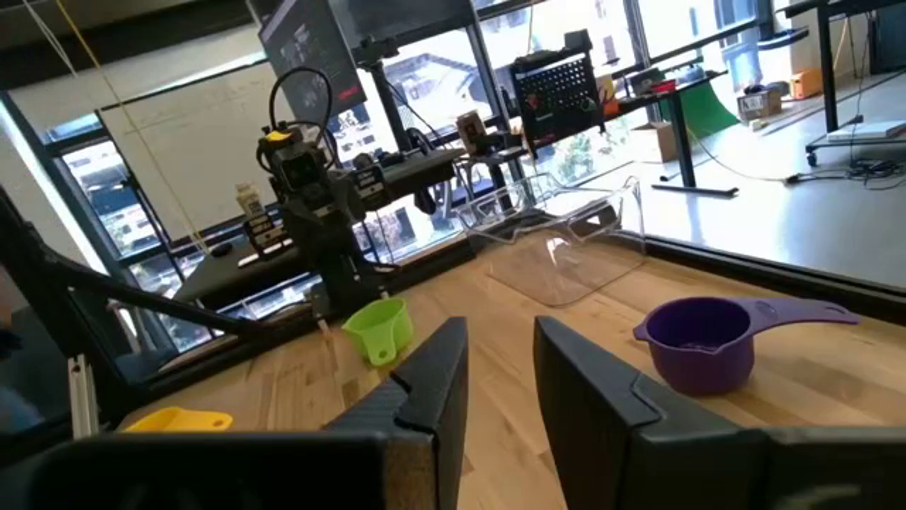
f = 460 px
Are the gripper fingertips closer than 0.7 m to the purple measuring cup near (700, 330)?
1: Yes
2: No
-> 1
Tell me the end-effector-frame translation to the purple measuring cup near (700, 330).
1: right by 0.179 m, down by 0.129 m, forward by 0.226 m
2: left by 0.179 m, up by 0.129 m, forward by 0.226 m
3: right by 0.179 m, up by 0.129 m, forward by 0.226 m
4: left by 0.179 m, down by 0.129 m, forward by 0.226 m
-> 1
